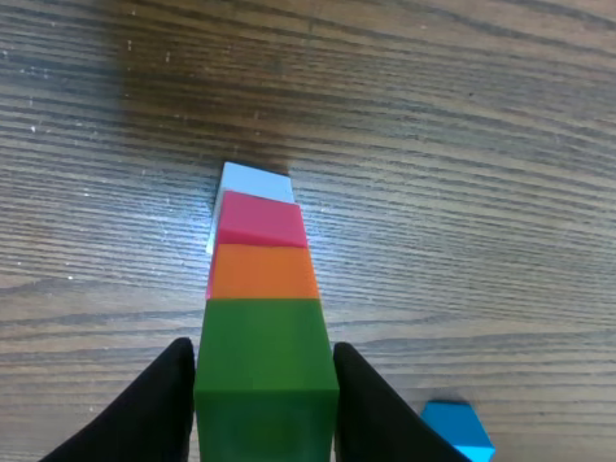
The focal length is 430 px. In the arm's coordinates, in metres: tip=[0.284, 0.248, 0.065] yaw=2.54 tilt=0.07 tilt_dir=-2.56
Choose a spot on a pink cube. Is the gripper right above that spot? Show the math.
Pink cube: pixel (261, 222)
Going straight down, the gripper lands at: (261, 363)
Error right in the image ≈ 0.000 m
Error up in the image ≈ 0.019 m
Image right, in the arm's axes = (cos(yaw), sin(yaw)) = (cos(2.54), sin(2.54)) = (-0.824, 0.566)
Image up, in the arm's axes = (-sin(yaw), cos(yaw)) = (-0.566, -0.824)
Move = error right * image right + error up * image up = 0.000 * (-0.824, 0.566) + 0.019 * (-0.566, -0.824) = (-0.011, -0.016) m
Goal = tip + move = (0.284, 0.248) + (-0.011, -0.016) = (0.273, 0.232) m
Distance to move = sqrt((-0.011)^2 + (-0.016)^2) = 0.019 m
Lined up (within 0.02 m)? 0.019 < 0.02, so yes
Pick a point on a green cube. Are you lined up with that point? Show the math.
Green cube: pixel (262, 335)
Going straight down, the gripper lands at: (261, 363)
Error right in the image ≈ 0.000 m
Error up in the image ≈ 0.012 m
Image right, in the arm's axes = (cos(yaw), sin(yaw)) = (cos(2.54), sin(2.54)) = (-0.824, 0.566)
Image up, in the arm's axes = (-sin(yaw), cos(yaw)) = (-0.566, -0.824)
Move = error right * image right + error up * image up = 0.000 * (-0.824, 0.566) + 0.012 * (-0.566, -0.824) = (-0.007, -0.010) m
Goal = tip + move = (0.284, 0.248) + (-0.007, -0.010) = (0.277, 0.238) m
Distance to move = sqrt((-0.007)^2 + (-0.010)^2) = 0.012 m
Lined up (within 0.02 m)? 0.012 < 0.02, so yes
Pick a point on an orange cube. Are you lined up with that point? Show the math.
Orange cube: pixel (262, 270)
Going straight down, the gripper lands at: (261, 363)
Error right in the image ≈ 0.001 m
Error up in the image ≈ 0.015 m
Image right, in the arm's axes = (cos(yaw), sin(yaw)) = (cos(2.54), sin(2.54)) = (-0.824, 0.566)
Image up, in the arm's axes = (-sin(yaw), cos(yaw)) = (-0.566, -0.824)
Move = error right * image right + error up * image up = 0.001 * (-0.824, 0.566) + 0.015 * (-0.566, -0.824) = (-0.009, -0.012) m
Goal = tip + move = (0.284, 0.248) + (-0.009, -0.012) = (0.275, 0.236) m
Distance to move = sqrt((-0.009)^2 + (-0.012)^2) = 0.015 m
Lined up (within 0.02 m)? 0.015 < 0.02, so yes
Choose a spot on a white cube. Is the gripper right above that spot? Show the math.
White cube: pixel (256, 181)
Going straight down, the gripper lands at: (261, 363)
Error right in the image ≈ -0.002 m
Error up in the image ≈ 0.022 m
Image right, in the arm's axes = (cos(yaw), sin(yaw)) = (cos(2.54), sin(2.54)) = (-0.824, 0.566)
Image up, in the arm's axes = (-sin(yaw), cos(yaw)) = (-0.566, -0.824)
Move = error right * image right + error up * image up = -0.002 * (-0.824, 0.566) + 0.022 * (-0.566, -0.824) = (-0.011, -0.019) m
Goal = tip + move = (0.284, 0.248) + (-0.011, -0.019) = (0.273, 0.229) m
Distance to move = sqrt((-0.011)^2 + (-0.019)^2) = 0.022 m
Lined up (within 0.02 m)? 0.022 >= 0.02, so no
